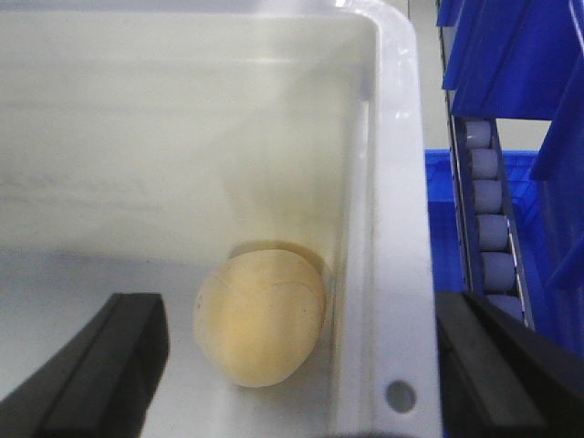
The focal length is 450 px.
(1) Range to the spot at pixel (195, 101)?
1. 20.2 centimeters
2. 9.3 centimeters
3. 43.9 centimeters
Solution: 1. 20.2 centimeters
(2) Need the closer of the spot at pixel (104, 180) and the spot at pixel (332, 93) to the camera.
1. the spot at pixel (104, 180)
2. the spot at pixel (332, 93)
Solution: 2. the spot at pixel (332, 93)
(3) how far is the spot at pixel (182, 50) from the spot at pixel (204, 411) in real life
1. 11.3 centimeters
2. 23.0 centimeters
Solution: 2. 23.0 centimeters
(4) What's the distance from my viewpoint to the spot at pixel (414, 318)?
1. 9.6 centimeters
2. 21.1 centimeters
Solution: 1. 9.6 centimeters
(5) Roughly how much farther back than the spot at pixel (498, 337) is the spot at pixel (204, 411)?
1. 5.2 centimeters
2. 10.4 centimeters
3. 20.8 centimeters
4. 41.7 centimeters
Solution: 3. 20.8 centimeters
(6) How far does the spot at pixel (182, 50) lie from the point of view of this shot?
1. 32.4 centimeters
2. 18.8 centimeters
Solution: 2. 18.8 centimeters
